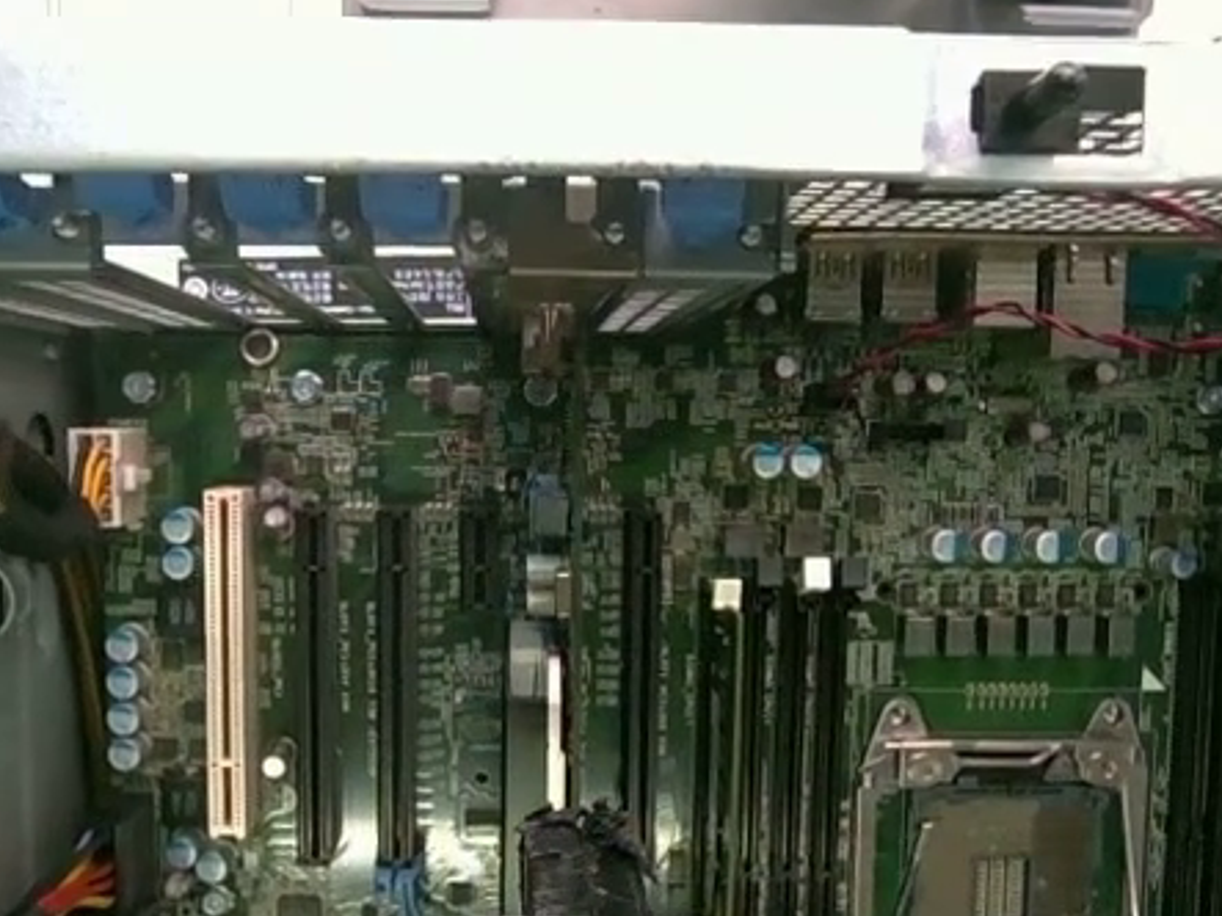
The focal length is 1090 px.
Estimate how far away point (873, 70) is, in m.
0.12
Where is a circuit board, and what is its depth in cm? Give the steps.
Location: (804, 605)
Opposite edges: (112, 628), (1176, 656)
Apparent size = √((1176 - 112)² + (656 - 628)²) = 1064 px
Physical size ≈ 27.1 cm
Distance from the camera = focal length · physical size / apparent size = 1090 · 27.1 / 1064 = 27.8 cm
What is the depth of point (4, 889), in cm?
23.6
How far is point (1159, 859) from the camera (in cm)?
28.3
